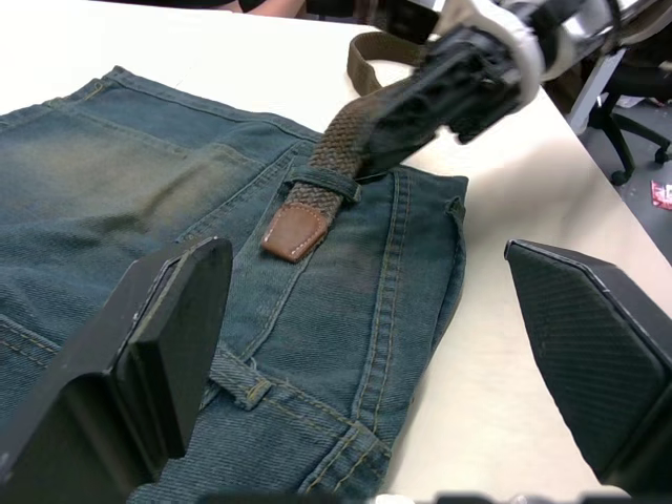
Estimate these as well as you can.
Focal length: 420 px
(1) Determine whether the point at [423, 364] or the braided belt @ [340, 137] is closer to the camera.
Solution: The point at [423, 364]
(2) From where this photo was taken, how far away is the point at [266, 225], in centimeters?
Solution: ~27.6 centimeters
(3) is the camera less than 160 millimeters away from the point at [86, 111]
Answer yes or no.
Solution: No
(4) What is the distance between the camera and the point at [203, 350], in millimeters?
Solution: ~77 millimeters
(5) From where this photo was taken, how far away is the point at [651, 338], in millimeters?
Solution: ~60 millimeters
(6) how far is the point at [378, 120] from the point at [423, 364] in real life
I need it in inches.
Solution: ~5.3 inches
